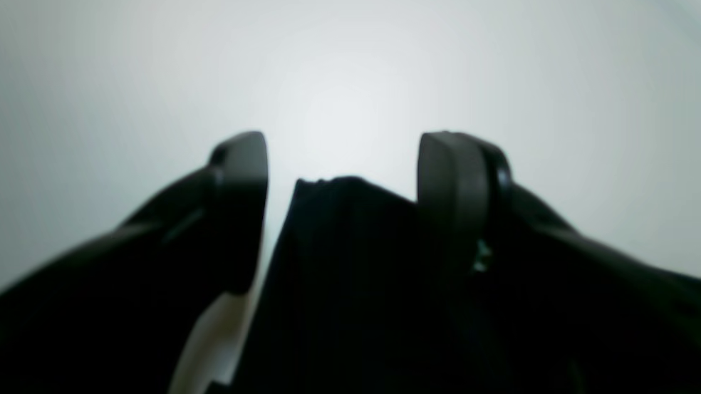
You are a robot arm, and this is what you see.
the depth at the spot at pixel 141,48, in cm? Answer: Approx. 15.9 cm
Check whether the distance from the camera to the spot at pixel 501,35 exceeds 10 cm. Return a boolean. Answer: True
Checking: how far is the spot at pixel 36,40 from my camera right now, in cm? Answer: Approx. 15.6 cm
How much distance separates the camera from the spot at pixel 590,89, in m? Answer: Approx. 0.174 m
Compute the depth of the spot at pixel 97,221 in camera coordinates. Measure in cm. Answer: Approx. 14.2 cm
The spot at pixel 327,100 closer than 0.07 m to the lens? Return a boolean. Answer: False
